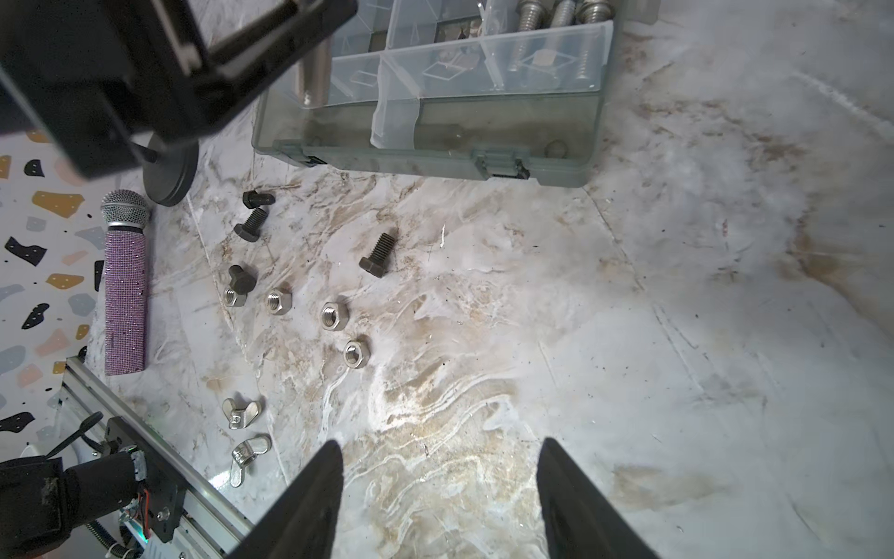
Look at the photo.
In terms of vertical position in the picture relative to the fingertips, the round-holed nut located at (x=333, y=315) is further up.
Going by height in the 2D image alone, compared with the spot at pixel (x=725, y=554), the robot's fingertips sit higher.
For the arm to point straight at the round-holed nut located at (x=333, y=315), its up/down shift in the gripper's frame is 7.4 cm down.
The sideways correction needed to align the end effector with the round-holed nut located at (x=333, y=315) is 10.3 cm left.
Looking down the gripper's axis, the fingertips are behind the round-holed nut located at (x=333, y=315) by 18.6 cm.
